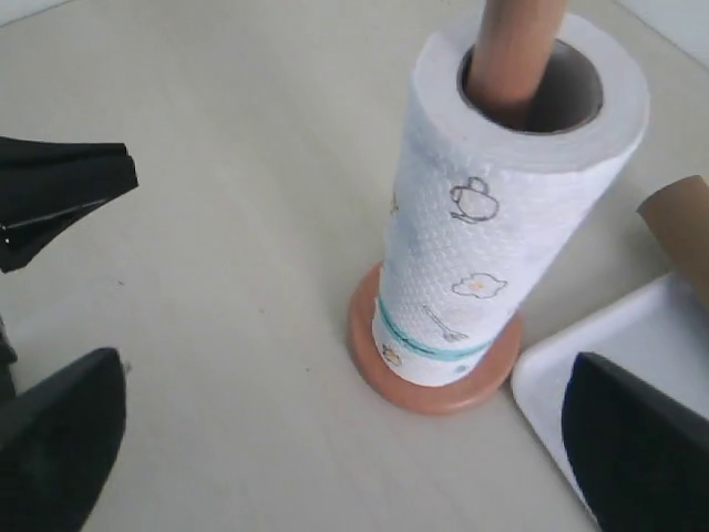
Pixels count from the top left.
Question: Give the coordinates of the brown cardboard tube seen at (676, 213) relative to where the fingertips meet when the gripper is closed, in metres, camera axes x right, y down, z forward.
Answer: (0.238, -0.054, 0.284)

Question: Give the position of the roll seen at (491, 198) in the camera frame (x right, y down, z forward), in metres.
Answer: (0.046, -0.015, 0.180)

